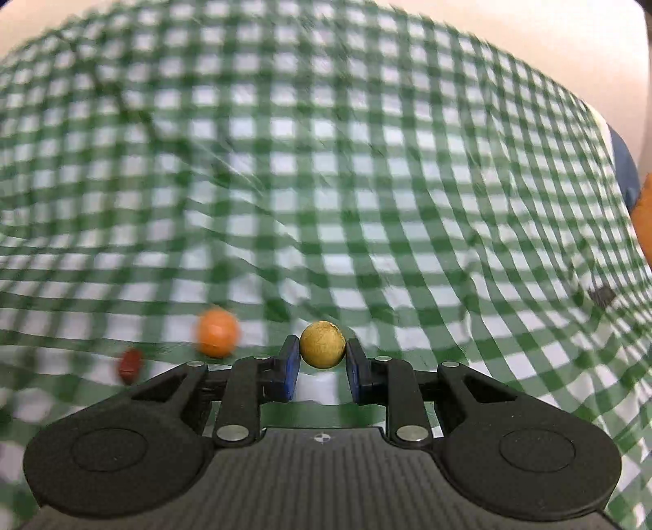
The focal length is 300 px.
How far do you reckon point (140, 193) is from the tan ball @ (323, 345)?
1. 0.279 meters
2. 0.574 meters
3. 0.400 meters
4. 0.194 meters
3
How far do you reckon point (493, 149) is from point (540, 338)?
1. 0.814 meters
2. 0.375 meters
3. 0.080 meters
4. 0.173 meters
2
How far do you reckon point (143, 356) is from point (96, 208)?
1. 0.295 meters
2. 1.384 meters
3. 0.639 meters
1
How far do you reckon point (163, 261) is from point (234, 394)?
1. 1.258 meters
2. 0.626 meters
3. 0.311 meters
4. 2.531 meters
3
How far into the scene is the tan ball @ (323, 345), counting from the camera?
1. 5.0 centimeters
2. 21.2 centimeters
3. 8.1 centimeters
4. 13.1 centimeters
4
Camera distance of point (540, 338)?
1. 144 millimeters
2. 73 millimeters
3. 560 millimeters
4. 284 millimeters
4
